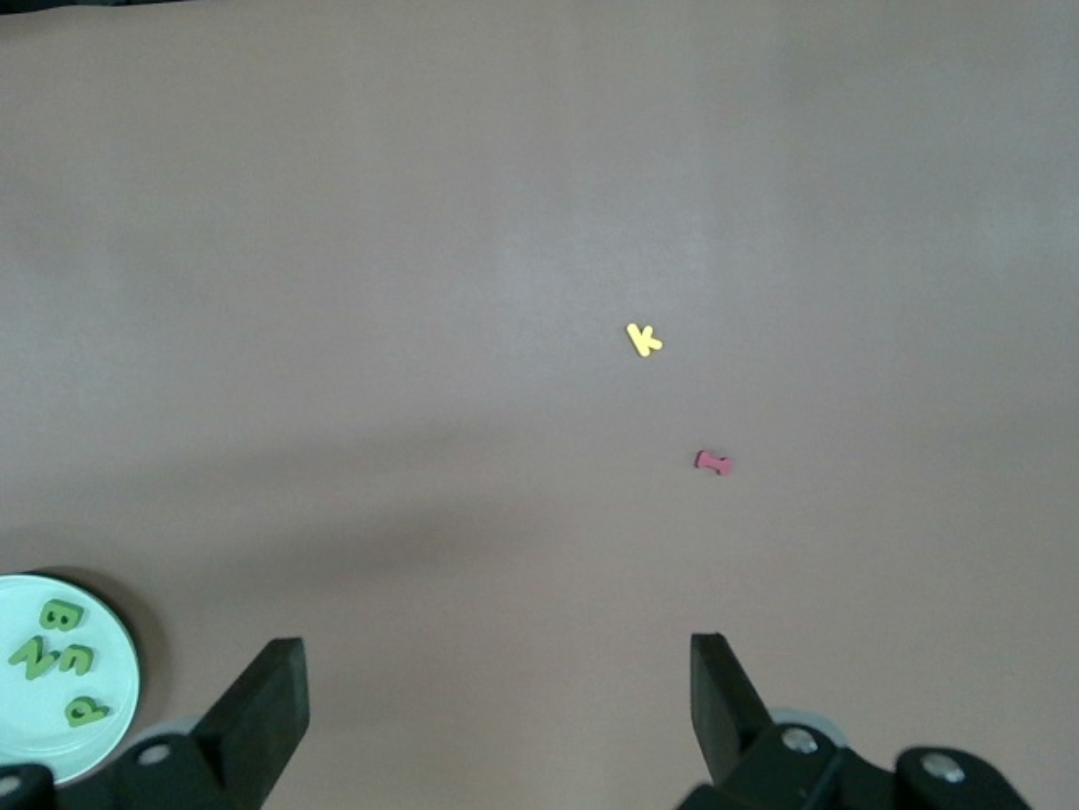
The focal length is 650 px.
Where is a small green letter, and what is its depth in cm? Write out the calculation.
Pixel: (61, 616)
Edges: (41, 613), (82, 617)
Span in pixels = √((82 − 41)² + (617 − 613)²) = 41 px
Actual span ≈ 3.6 cm
Distance = focal length × actual span ÷ span in pixels = 650 × 3.6 ÷ 41 = 57.1 cm
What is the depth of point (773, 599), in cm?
65.5
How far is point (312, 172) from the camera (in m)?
0.589
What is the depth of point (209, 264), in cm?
59.0
